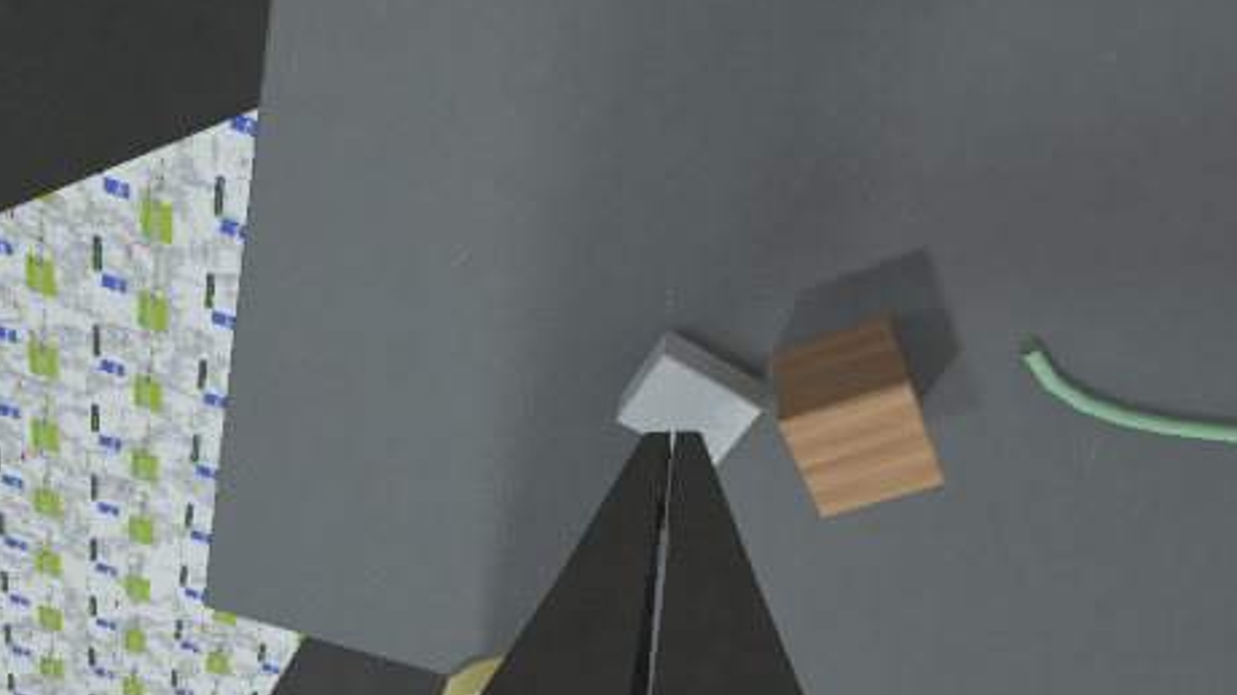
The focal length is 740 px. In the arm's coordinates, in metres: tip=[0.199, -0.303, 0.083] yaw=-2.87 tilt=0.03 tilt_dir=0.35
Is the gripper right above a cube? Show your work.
Cube: pixel (854, 419)
Where the gripper would land: (693, 278)
Gap right in the image ≈ 0.051 m
Gap up in the image ≈ -0.029 m
Image right, in the arm's axes = (cos(yaw), sin(yaw)) = (cos(-2.87), sin(-2.87)) = (-0.963, -0.268)
Image up, in the arm's axes = (-sin(yaw), cos(yaw)) = (0.268, -0.963)
Move = gap right * image right + gap up * image up = 0.051 * (-0.963, -0.268) + (-0.029) * (0.268, -0.963) = (-0.057, 0.014) m
Target = tip + move = (0.199, -0.303) + (-0.057, 0.014) = (0.142, -0.289) m
Length of the move = sqrt((-0.057)^2 + 0.014^2) = 0.059 m
Lined up (within 0.02 m)? 0.059 >= 0.02, so no
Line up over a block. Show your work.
Block: pixel (690, 395)
Where the gripper would land: (693, 278)
Gap right in the image ≈ -0.002 m
Gap up in the image ≈ -0.037 m
Image right, in the arm's axes = (cos(yaw), sin(yaw)) = (cos(-2.87), sin(-2.87)) = (-0.963, -0.268)
Image up, in the arm's axes = (-sin(yaw), cos(yaw)) = (0.268, -0.963)
Move = gap right * image right + gap up * image up = -0.002 * (-0.963, -0.268) + (-0.037) * (0.268, -0.963) = (-0.008, 0.036) m
Target = tip + move = (0.199, -0.303) + (-0.008, 0.036) = (0.191, -0.267) m
Length of the move = sqrt((-0.008)^2 + 0.036^2) = 0.037 m
Lined up already (within 0.02 m)? 0.037 >= 0.02, so no
